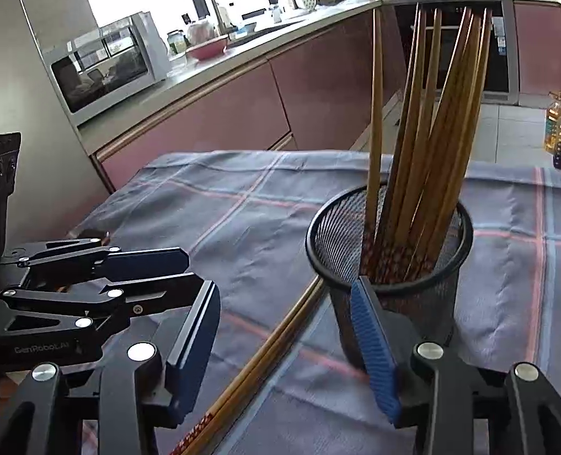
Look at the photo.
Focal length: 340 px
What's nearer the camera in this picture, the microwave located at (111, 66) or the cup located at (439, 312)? The cup.
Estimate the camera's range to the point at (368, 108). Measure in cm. ~191.7 cm.
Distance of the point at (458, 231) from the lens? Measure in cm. ~16.2 cm.
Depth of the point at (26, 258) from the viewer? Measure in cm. ~17.0 cm.
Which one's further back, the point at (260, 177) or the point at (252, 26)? The point at (252, 26).
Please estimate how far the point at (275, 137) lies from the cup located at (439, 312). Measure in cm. ~113.0 cm.
